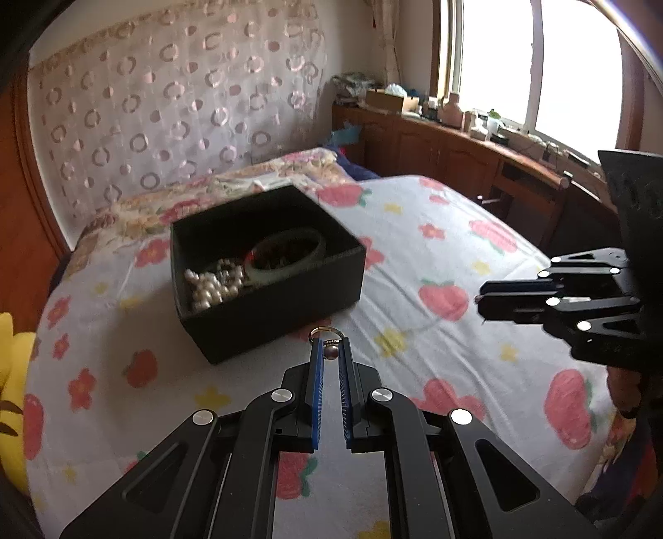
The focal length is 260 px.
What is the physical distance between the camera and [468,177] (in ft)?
3.752

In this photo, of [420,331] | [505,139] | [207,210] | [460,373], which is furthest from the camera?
[505,139]

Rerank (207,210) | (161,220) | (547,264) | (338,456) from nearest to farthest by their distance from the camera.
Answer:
(338,456) → (207,210) → (547,264) → (161,220)

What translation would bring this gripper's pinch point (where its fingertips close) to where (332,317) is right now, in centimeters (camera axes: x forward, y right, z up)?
(6.6, 0.1, 0.7)

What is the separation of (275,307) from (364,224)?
176mm

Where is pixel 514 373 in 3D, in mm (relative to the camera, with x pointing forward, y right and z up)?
(155, 146, -73)

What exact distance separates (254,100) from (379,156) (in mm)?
1038

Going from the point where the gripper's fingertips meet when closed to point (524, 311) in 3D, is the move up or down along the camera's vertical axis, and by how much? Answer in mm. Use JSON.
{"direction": "up", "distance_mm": 18}

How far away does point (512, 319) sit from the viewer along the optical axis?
0.121m

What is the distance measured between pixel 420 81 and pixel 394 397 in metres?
2.179

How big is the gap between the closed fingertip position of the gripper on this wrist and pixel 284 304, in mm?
46

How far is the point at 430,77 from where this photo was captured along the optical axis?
133.3cm

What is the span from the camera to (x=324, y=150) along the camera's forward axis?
126.3 cm

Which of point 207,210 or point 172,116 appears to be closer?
point 207,210

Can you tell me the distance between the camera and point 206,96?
1290 mm

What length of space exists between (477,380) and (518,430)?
0.054 metres

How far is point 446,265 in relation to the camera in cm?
24.5

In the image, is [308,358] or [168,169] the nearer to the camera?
[308,358]

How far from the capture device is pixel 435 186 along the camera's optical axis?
0.399m

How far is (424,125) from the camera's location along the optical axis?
122.5cm

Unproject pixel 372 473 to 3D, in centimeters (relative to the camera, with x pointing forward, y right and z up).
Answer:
(11.4, 2.3, -10.9)

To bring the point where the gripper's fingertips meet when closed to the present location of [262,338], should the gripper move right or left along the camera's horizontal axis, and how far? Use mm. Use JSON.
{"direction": "left", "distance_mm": 47}

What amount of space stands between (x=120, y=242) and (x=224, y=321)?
94.1 cm

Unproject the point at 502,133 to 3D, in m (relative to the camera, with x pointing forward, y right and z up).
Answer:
(1.103, 1.054, 0.911)

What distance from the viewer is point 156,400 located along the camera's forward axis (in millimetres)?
136

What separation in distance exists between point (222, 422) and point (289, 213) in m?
0.217
